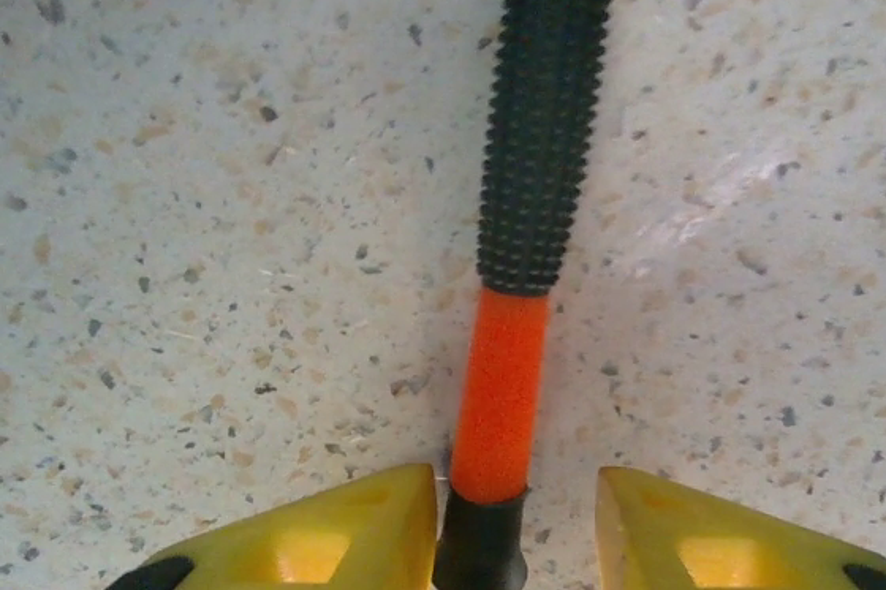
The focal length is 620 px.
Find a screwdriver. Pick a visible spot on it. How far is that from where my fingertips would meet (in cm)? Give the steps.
Where the fingertips would meet: at (514, 498), depth ~ 9.3 cm
Screwdriver: at (546, 84), depth ~ 7.6 cm
Ahead = object depth - fingertip depth = 7.6 - 9.3 = -1.7 cm
Right of the fingertips ~ 0.4 cm
Down from the fingertips ~ -5.7 cm
Distance = sqrt(ahead**2 + right**2 + down**2) = sqrt((-1.7)**2 + 0.4**2 + (-5.7)**2) = 6.0 cm
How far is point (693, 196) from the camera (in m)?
0.09
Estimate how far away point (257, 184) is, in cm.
8.3
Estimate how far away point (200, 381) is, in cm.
9.1
